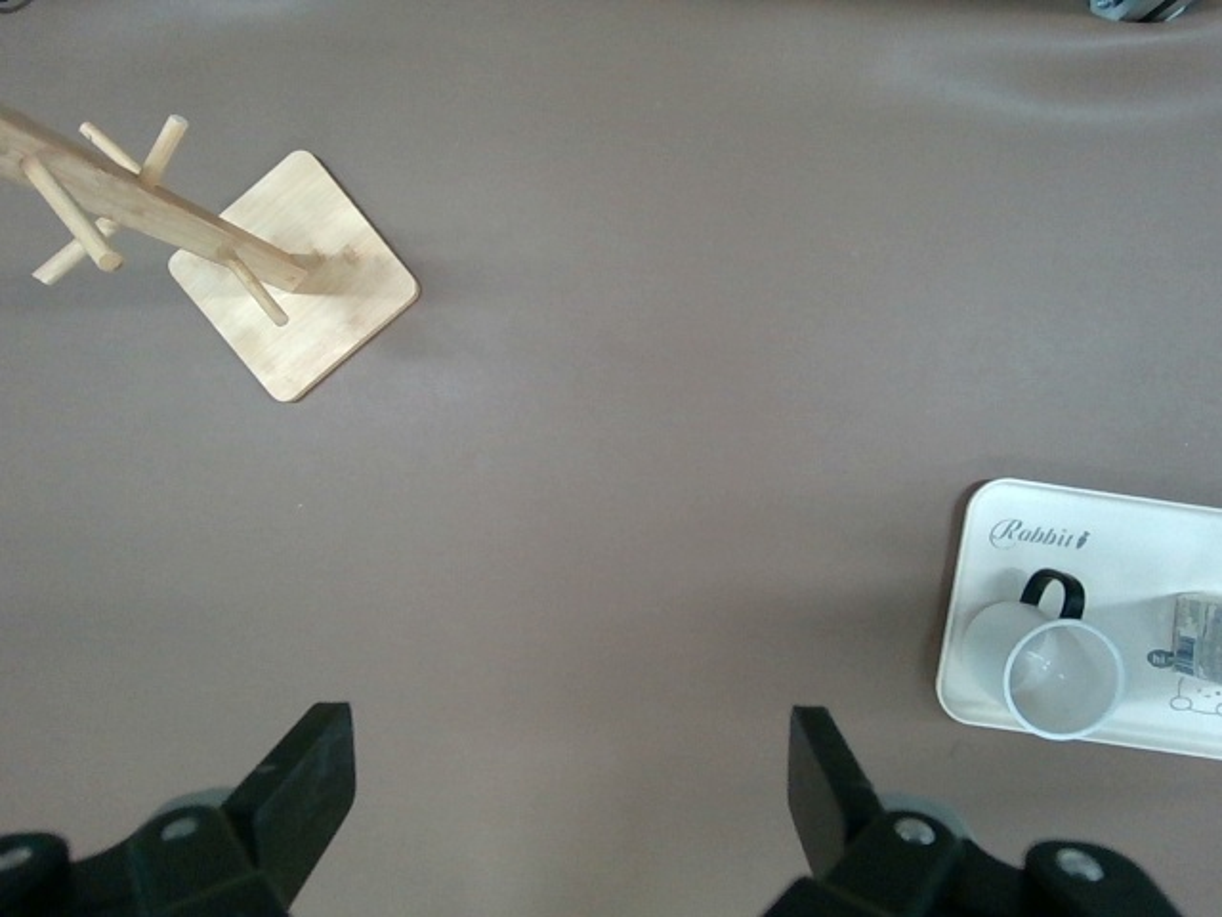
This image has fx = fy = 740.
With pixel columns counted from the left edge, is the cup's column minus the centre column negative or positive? positive
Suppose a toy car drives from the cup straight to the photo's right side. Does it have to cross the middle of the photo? no
